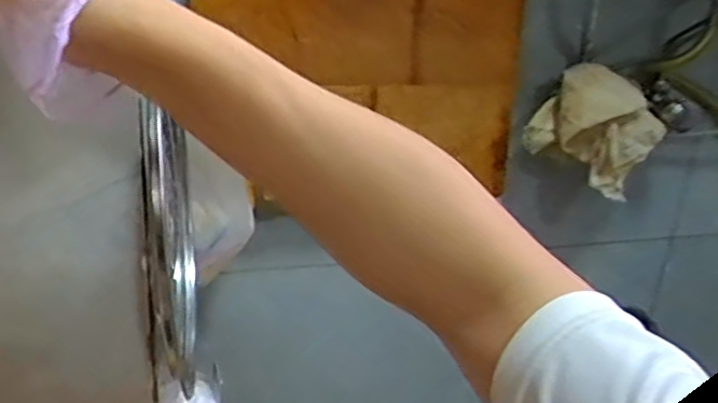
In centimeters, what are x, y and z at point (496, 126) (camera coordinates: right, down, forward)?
(17.5, -9.5, 87.2)

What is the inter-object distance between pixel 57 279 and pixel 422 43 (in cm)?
52.9

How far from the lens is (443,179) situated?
0.344 meters

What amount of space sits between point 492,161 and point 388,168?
600mm

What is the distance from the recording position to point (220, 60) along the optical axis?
0.925ft

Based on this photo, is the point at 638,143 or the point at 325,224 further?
the point at 638,143

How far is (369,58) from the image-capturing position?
31.62 inches

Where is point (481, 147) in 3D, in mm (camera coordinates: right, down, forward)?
(160, -71, 895)

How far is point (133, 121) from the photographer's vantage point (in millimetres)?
382

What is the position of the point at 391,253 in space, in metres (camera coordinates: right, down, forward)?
(0.016, 0.026, 0.342)

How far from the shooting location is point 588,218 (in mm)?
1020

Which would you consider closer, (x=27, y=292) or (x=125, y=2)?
(x=125, y=2)

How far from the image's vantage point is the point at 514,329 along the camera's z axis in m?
0.336

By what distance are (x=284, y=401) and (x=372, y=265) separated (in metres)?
0.688

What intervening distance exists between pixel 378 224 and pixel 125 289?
0.566 ft

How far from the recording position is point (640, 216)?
1.012 metres

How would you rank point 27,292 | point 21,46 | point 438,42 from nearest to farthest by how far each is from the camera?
point 21,46, point 27,292, point 438,42

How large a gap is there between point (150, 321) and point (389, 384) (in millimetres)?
594

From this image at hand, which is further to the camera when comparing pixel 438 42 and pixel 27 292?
pixel 438 42

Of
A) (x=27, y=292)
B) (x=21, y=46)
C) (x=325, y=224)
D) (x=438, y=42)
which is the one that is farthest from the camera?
(x=438, y=42)

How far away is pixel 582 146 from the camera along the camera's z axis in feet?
2.771

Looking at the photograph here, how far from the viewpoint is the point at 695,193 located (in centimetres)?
100.1

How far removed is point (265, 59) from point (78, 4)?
79 mm
